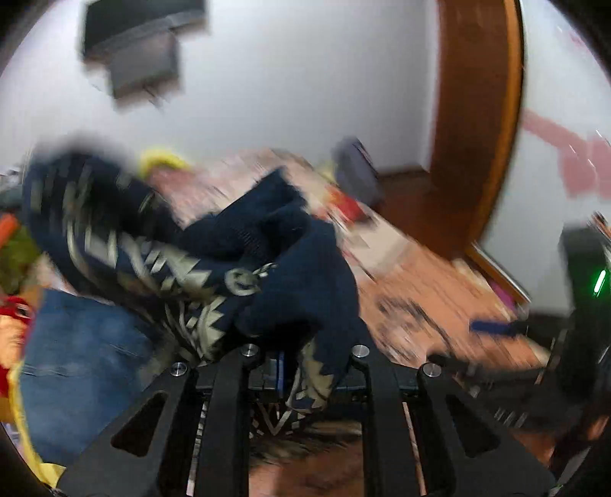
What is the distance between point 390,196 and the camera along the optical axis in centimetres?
162.1

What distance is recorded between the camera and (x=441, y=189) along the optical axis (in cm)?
173.6

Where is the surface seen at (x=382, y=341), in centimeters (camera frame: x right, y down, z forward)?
(9.8, 12.2, 27.2)

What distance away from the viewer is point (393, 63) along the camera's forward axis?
123.9cm

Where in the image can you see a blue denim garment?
(84, 356)

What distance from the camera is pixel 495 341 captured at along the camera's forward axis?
0.230 metres

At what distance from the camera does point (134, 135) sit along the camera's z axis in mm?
931

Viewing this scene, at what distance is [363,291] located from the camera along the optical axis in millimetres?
339

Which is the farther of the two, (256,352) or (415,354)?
(415,354)

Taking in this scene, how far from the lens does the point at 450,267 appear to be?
34.9 cm

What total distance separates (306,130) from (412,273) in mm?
1283

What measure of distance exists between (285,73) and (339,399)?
1.464m

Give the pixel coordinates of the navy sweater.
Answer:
(244, 264)

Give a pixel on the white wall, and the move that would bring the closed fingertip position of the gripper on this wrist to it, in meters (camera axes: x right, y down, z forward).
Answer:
[298,77], offset (-0.047, -1.030, 0.993)

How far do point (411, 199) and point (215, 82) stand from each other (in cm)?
151.5

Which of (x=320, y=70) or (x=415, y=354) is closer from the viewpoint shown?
(x=415, y=354)

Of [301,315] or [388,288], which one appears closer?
[301,315]

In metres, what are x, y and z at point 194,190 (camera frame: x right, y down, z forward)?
(-0.293, -0.145, 0.552)

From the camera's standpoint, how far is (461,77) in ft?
3.625

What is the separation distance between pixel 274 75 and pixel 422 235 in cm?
126.6
